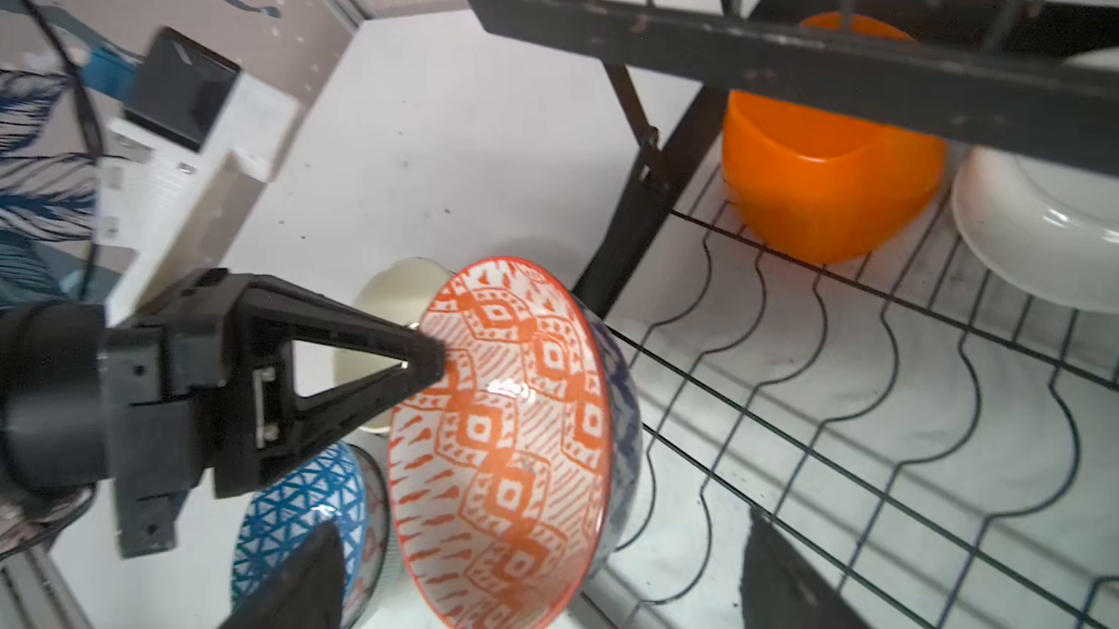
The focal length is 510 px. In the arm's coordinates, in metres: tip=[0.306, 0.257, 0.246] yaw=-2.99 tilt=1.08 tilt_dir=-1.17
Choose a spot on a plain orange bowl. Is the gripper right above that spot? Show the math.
Plain orange bowl: pixel (831, 179)
Going straight down, the gripper lands at: (717, 575)
Offset right in the picture: about 0.094 m
Offset up in the picture: about 0.153 m
Picture right, in the arm's axes = (cos(yaw), sin(yaw)) = (cos(-2.99), sin(-2.99)) = (-0.989, -0.151)
Picture up, in the arm's axes = (-sin(yaw), cos(yaw)) = (0.151, -0.989)
Move = offset right * picture right + offset up * picture up = 0.094 * (-0.989, -0.151) + 0.153 * (0.151, -0.989) = (-0.070, -0.166) m
New position = tip + move = (0.306, 0.257) + (-0.070, -0.166) = (0.236, 0.091) m
Distance to move = sqrt((-0.070)^2 + (-0.166)^2) = 0.180 m
Lined up (within 0.02 m)? 0.180 >= 0.02, so no
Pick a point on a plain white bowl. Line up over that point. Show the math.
Plain white bowl: pixel (1108, 246)
Going straight down, the gripper lands at: (717, 575)
Offset right in the picture: about 0.181 m
Offset up in the picture: about 0.102 m
Picture right, in the arm's axes = (cos(yaw), sin(yaw)) = (cos(-2.99), sin(-2.99)) = (-0.989, -0.151)
Picture up, in the arm's axes = (-sin(yaw), cos(yaw)) = (0.151, -0.989)
Move = offset right * picture right + offset up * picture up = 0.181 * (-0.989, -0.151) + 0.102 * (0.151, -0.989) = (-0.164, -0.128) m
New position = tip + move = (0.306, 0.257) + (-0.164, -0.128) = (0.142, 0.129) m
Distance to move = sqrt((-0.164)^2 + (-0.128)^2) = 0.208 m
Already lined up (within 0.02 m)? 0.208 >= 0.02, so no
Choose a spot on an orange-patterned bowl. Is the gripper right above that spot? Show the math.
Orange-patterned bowl: pixel (499, 468)
Going straight down, the gripper lands at: (717, 575)
Offset right in the picture: about -0.068 m
Offset up in the picture: about 0.037 m
Picture right, in the arm's axes = (cos(yaw), sin(yaw)) = (cos(-2.99), sin(-2.99)) = (-0.989, -0.151)
Picture up, in the arm's axes = (-sin(yaw), cos(yaw)) = (0.151, -0.989)
Move = offset right * picture right + offset up * picture up = -0.068 * (-0.989, -0.151) + 0.037 * (0.151, -0.989) = (0.073, -0.026) m
New position = tip + move = (0.306, 0.257) + (0.073, -0.026) = (0.379, 0.231) m
Distance to move = sqrt(0.073^2 + (-0.026)^2) = 0.077 m
Lined up (within 0.02 m)? 0.077 >= 0.02, so no
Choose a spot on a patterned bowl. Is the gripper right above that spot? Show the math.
Patterned bowl: pixel (318, 494)
Going straight down, the gripper lands at: (717, 575)
Offset right in the picture: about -0.235 m
Offset up in the picture: about 0.046 m
Picture right, in the arm's axes = (cos(yaw), sin(yaw)) = (cos(-2.99), sin(-2.99)) = (-0.989, -0.151)
Picture up, in the arm's axes = (-sin(yaw), cos(yaw)) = (0.151, -0.989)
Move = offset right * picture right + offset up * picture up = -0.235 * (-0.989, -0.151) + 0.046 * (0.151, -0.989) = (0.239, -0.010) m
New position = tip + move = (0.306, 0.257) + (0.239, -0.010) = (0.545, 0.247) m
Distance to move = sqrt(0.239^2 + (-0.010)^2) = 0.239 m
Lined up (within 0.02 m)? 0.239 >= 0.02, so no
